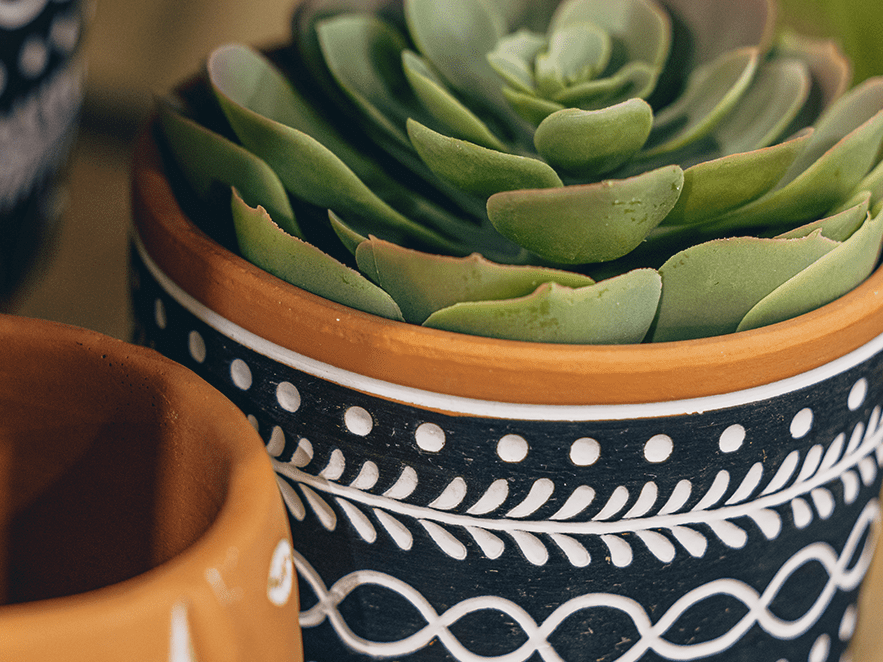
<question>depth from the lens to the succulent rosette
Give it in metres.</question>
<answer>roughly 0.271 metres</answer>
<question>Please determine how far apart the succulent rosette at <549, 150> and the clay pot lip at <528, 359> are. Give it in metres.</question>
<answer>roughly 0.041 metres</answer>
